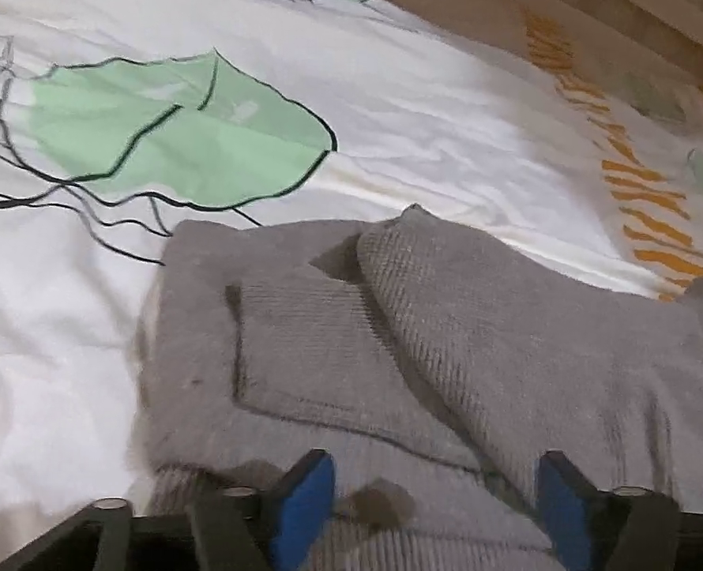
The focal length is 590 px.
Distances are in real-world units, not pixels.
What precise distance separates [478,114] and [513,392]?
1.293 feet

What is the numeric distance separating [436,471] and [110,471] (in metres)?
0.12

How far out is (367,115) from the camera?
1.548 feet

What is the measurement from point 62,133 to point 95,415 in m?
0.20

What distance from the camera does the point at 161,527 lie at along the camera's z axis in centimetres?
9.1

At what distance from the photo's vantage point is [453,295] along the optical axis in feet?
0.83

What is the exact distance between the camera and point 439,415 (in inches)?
8.69

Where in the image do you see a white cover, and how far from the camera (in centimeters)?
(50,317), 21.6 centimeters

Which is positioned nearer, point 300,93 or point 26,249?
point 26,249

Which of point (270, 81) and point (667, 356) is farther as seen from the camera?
point (270, 81)

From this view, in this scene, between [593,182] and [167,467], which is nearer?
[167,467]

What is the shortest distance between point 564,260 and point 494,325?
6.75 inches

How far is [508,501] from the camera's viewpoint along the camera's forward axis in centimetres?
20.3

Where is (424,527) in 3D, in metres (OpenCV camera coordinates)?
(0.023, 0.082, 0.186)

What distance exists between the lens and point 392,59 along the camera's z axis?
22.46 inches

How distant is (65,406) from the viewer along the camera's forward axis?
189 millimetres

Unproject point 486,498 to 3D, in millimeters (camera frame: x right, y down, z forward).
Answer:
(48, 78, 202)

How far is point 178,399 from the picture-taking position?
7.58 inches

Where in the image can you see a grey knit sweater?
(524, 356)
